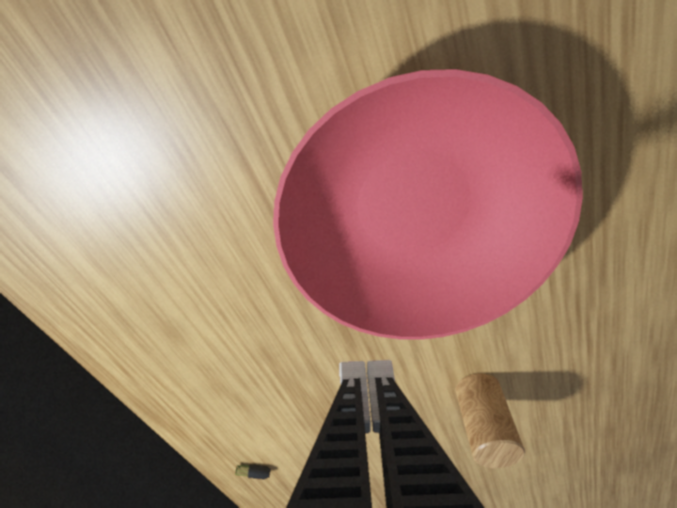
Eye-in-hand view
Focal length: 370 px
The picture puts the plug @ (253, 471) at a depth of 44.3 centimetres.
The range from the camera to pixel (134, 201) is 26.3 centimetres.
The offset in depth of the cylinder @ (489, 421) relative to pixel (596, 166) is 7.0 centimetres.
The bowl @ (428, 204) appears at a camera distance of 25.1 centimetres.
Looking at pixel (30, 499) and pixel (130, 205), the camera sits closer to pixel (130, 205).
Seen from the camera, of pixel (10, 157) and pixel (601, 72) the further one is pixel (10, 157).
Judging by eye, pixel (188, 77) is 21.7 centimetres from the camera.
